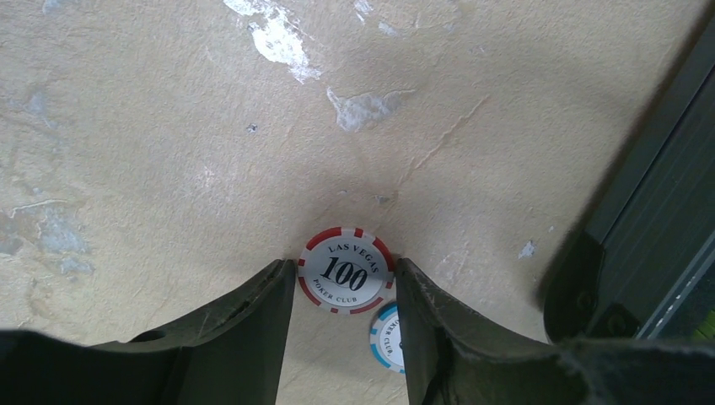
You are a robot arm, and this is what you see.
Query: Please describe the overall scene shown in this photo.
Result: Two poker chips, one red and white and one blue and white, are near the black fingers of a gripper, above a worn beige surface with pale, scuffed patches. A dark object with a long straight edge extends along the right side of the view.
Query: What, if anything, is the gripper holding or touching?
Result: The gripper appears to be holding a poker chip between its two fingertips.
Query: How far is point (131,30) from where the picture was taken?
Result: 12.2 centimetres
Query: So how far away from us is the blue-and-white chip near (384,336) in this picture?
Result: 16.1 centimetres
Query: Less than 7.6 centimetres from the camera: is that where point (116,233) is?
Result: No
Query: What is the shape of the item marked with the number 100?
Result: It is round, like a flat disc.
